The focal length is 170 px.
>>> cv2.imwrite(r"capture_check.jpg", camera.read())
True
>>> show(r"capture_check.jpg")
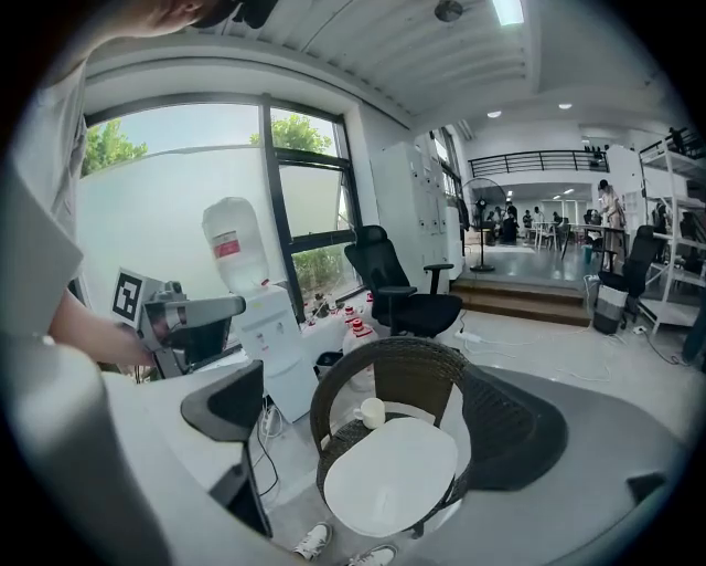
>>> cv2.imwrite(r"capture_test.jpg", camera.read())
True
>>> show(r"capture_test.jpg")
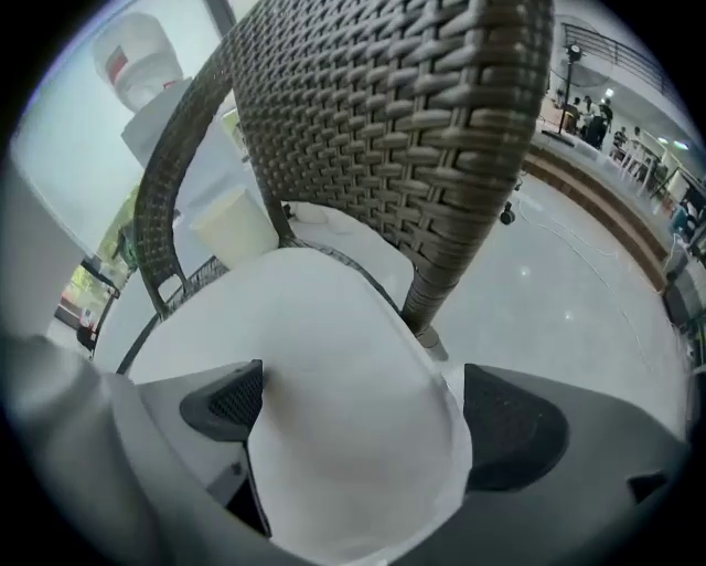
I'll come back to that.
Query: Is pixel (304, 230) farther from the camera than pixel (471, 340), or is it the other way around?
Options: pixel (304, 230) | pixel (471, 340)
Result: pixel (304, 230)
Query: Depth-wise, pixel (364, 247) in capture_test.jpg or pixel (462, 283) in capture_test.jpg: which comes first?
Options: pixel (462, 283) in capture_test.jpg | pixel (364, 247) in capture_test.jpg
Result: pixel (462, 283) in capture_test.jpg
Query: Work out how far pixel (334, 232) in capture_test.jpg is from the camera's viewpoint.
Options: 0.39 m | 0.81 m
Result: 0.81 m
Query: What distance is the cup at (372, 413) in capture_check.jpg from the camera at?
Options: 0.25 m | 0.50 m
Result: 0.50 m
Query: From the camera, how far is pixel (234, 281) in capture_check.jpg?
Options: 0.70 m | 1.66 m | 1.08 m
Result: 0.70 m
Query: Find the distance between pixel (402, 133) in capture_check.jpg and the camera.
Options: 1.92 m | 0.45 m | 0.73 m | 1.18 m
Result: 1.92 m
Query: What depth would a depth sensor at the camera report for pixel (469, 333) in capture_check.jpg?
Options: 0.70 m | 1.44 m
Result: 1.44 m
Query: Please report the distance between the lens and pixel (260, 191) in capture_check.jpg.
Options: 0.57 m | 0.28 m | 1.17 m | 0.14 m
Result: 1.17 m
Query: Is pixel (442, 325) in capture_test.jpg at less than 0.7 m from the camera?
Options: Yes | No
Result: Yes
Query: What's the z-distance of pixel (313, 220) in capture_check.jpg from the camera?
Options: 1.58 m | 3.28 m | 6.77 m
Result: 1.58 m
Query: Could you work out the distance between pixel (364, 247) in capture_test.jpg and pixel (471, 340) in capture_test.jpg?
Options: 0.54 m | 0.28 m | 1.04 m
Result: 0.54 m
